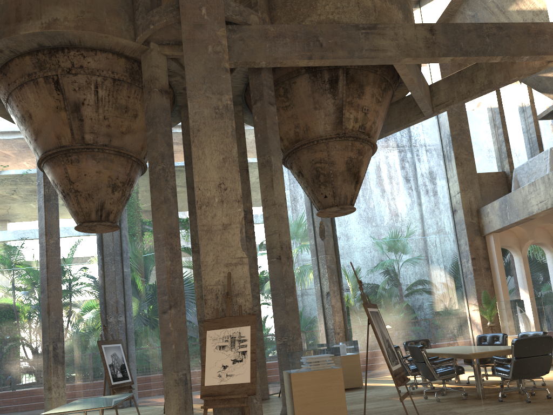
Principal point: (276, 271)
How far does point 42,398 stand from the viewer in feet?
114

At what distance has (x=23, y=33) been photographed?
7.44m

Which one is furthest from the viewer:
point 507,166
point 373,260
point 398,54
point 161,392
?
point 373,260

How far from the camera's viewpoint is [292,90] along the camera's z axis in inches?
350

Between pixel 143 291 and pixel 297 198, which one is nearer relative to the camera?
pixel 143 291

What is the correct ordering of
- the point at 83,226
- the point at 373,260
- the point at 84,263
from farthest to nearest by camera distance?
the point at 373,260 → the point at 84,263 → the point at 83,226

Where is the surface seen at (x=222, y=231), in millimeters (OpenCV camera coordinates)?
(-724, -542, 6327)

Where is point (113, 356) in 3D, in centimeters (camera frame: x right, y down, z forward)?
(-321, 167, 932)

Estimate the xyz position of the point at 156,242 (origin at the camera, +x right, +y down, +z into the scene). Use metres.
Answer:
(-1.97, -0.48, 7.76)

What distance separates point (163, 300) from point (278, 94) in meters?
4.52

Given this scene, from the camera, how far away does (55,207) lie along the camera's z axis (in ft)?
34.5

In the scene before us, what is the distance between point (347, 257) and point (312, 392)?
4568 centimetres

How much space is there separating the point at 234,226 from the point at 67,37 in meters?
4.41

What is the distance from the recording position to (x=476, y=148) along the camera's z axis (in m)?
54.8

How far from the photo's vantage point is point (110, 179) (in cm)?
871

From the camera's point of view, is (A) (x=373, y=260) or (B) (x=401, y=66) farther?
(A) (x=373, y=260)

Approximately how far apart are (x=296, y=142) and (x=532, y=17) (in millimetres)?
6962

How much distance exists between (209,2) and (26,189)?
41860 mm

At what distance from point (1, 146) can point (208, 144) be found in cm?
4413

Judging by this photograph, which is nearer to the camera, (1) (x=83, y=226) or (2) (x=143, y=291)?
(1) (x=83, y=226)

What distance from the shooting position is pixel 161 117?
8.00m

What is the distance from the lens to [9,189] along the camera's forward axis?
42.9 m

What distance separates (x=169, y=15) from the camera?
747cm
